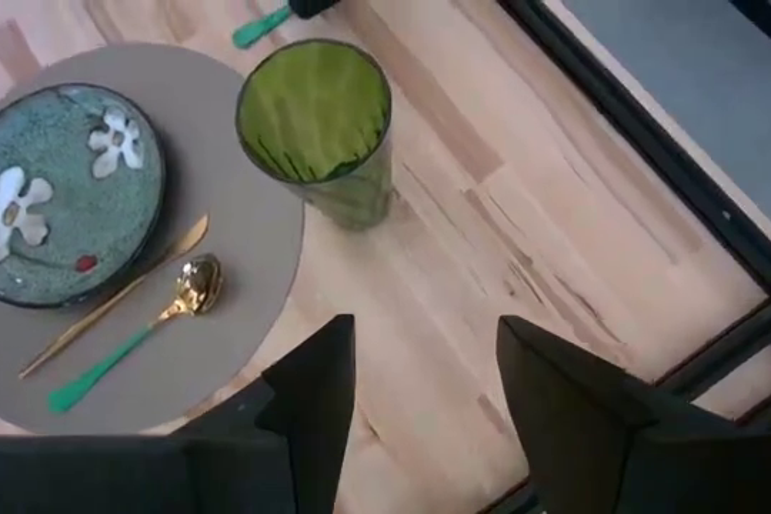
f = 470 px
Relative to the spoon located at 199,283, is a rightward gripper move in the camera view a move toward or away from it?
away from

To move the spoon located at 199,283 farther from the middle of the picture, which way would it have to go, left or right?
left

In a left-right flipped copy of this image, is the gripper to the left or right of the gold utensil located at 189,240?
left

